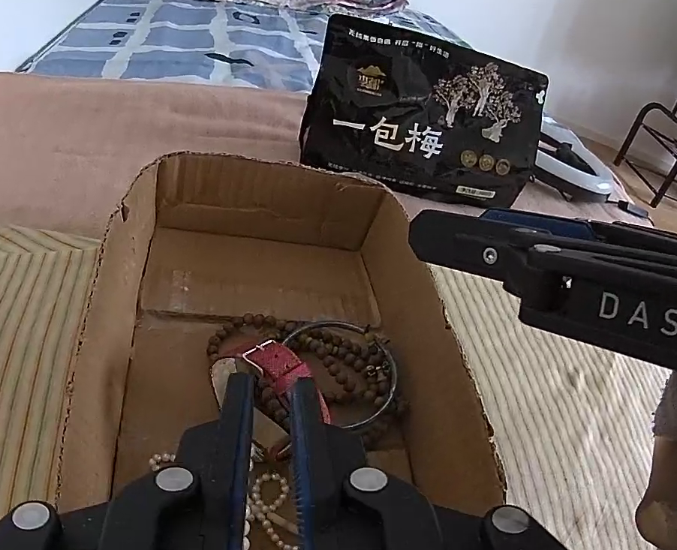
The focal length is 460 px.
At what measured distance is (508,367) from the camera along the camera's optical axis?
0.314 meters

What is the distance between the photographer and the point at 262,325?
0.890 feet

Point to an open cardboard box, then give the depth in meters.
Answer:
[110, 340], 0.201 meters

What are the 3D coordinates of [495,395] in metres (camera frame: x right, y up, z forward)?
(0.107, -0.080, 0.291)

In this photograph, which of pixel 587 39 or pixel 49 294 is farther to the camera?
pixel 587 39

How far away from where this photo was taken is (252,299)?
285 millimetres

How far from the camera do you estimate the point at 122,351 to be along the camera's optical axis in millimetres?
220

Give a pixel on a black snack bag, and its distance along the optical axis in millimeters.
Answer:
(425, 129), 419 millimeters

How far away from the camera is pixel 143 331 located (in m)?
0.246

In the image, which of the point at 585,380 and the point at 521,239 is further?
the point at 585,380

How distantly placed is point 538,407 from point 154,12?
94.6 centimetres

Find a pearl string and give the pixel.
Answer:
(272, 501)

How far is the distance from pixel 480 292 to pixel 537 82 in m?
0.228

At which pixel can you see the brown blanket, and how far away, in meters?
(58, 129), 0.373 meters

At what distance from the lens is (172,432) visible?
0.211 metres

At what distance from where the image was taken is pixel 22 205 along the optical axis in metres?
0.290

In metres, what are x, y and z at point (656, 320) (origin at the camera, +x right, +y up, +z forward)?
(0.070, -0.010, 0.083)

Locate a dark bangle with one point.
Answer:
[391,392]

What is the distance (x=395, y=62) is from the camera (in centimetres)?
38.6

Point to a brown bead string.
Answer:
(350,359)

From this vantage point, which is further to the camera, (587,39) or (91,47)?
(587,39)

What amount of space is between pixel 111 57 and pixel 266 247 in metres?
0.475

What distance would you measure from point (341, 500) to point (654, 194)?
7.382 feet
